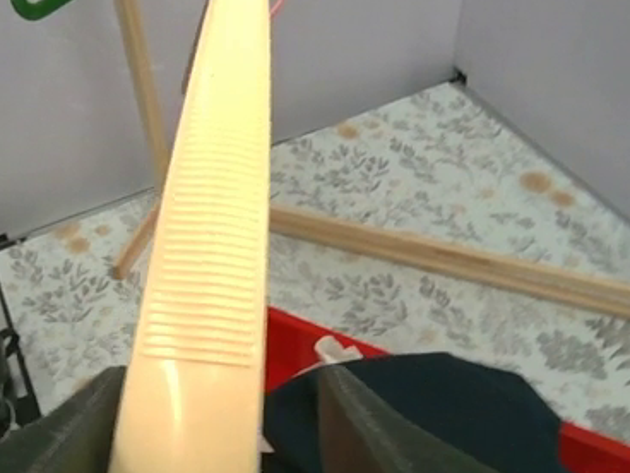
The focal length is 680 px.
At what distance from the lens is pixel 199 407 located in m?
0.108

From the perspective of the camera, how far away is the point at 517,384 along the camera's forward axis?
0.574 meters

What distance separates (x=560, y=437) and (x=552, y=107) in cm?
50.4

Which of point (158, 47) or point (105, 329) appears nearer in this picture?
point (105, 329)

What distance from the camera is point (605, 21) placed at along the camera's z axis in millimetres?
827

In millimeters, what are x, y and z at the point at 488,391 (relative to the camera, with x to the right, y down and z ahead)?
(140, 126, 557)

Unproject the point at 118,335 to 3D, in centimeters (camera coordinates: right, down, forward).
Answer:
(-22.0, 11.1, 73.2)

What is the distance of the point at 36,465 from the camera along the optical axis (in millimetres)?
82

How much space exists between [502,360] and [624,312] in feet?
0.470

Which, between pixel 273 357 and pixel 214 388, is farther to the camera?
pixel 273 357

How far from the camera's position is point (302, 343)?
656 mm

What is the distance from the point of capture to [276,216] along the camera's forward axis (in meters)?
0.828

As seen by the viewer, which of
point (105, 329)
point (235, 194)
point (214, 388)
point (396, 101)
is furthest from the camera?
point (396, 101)

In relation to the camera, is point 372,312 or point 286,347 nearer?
point 286,347

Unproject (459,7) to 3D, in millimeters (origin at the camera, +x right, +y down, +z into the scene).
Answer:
(205, -328, 1034)

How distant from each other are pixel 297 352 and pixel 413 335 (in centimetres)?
14.2

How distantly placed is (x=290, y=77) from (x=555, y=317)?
473 millimetres

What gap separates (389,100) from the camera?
1.085 meters

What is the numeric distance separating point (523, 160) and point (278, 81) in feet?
1.130

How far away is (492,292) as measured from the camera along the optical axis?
779 millimetres

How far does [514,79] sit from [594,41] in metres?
0.147

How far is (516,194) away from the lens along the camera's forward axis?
891 mm

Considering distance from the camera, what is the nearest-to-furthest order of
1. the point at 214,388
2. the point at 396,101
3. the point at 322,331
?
the point at 214,388
the point at 322,331
the point at 396,101
